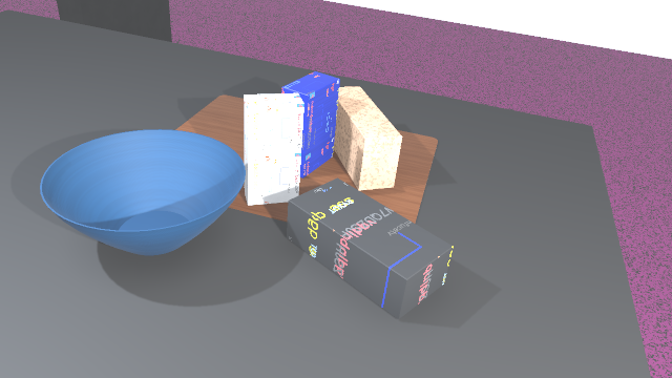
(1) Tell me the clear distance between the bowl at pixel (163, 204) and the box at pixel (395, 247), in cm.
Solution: 5.0
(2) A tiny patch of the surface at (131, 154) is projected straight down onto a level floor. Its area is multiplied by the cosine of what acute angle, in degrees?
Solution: 55
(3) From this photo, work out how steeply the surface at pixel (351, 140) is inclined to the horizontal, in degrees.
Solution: 90
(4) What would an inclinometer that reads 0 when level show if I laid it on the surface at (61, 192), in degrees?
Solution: 56
